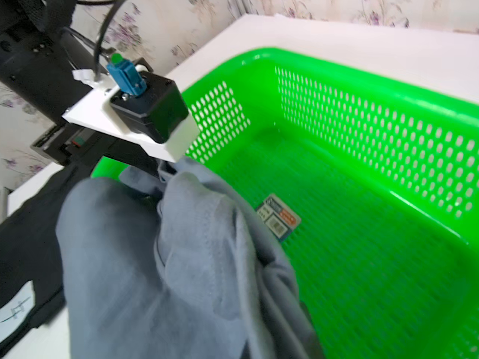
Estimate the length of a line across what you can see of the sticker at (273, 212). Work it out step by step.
True size ≈ 4.9 cm
Edge pixels: (263, 202), (292, 231)
Size in the image = √((292 - 263)² + (231 - 202)²) = 41 px
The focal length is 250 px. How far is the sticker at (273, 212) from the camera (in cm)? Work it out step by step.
Depth = focal length × true size / size in the image = 250 × 4.9 / 41 = 29.9 cm
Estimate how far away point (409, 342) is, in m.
0.187
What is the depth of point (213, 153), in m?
0.338
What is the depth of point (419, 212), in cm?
24.3
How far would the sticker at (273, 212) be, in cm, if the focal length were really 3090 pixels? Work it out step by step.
Depth = focal length × true size / size in the image = 3090 × 4.9 / 41 = 369.3 cm
